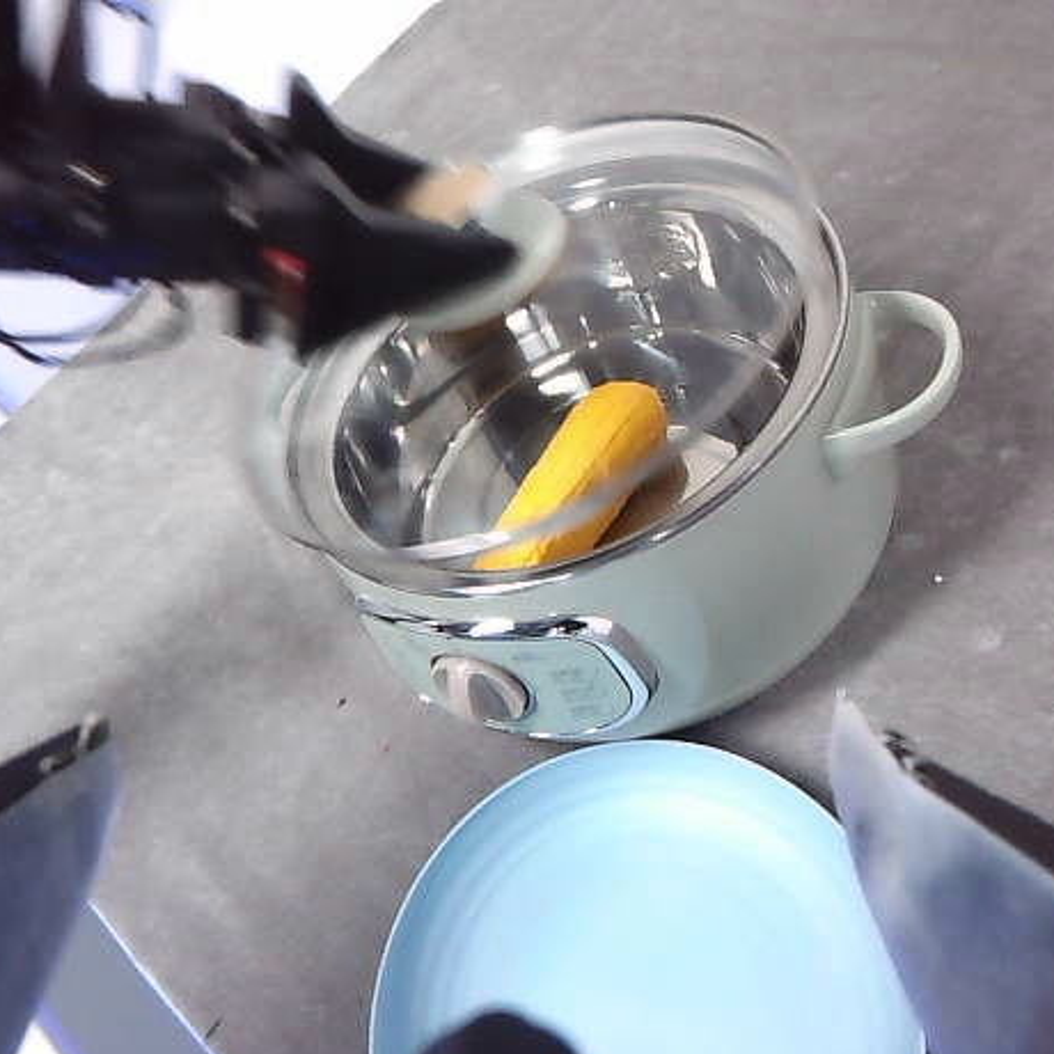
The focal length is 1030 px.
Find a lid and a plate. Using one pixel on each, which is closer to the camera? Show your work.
Lid: pixel (690, 287), depth ≈ 47.9 cm
Plate: pixel (651, 899), depth ≈ 40.6 cm
Comparison: 40.6 < 47.9
Closer: plate
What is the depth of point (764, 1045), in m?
0.359
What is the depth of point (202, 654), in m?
0.594
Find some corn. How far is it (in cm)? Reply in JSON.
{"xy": [615, 425], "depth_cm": 44.3}
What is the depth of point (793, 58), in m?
0.717
